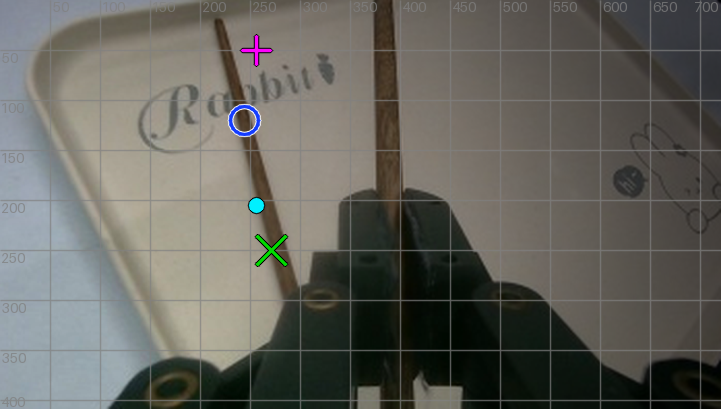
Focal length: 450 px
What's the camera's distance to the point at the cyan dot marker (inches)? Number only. 7.0
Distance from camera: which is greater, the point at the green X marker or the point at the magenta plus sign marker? point at the magenta plus sign marker
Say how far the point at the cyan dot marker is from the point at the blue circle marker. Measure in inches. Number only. 1.6
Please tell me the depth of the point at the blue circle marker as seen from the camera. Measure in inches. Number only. 7.6
